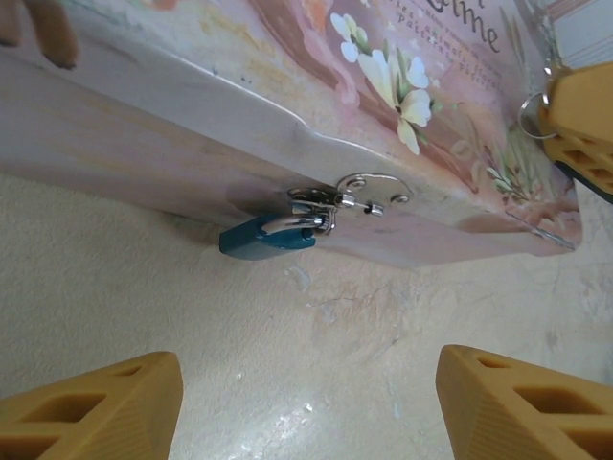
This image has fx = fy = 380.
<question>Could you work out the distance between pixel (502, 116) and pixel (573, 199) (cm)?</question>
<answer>Approximately 5.7 centimetres</answer>
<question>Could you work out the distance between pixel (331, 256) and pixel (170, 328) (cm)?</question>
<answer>Approximately 8.3 centimetres</answer>
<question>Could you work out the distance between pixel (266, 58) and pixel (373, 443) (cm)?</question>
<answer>Approximately 17.6 centimetres</answer>
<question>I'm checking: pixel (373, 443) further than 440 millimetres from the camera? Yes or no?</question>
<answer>No</answer>
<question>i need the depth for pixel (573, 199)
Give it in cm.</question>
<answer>Approximately 15.2 centimetres</answer>
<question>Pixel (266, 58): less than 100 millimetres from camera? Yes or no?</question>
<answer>Yes</answer>
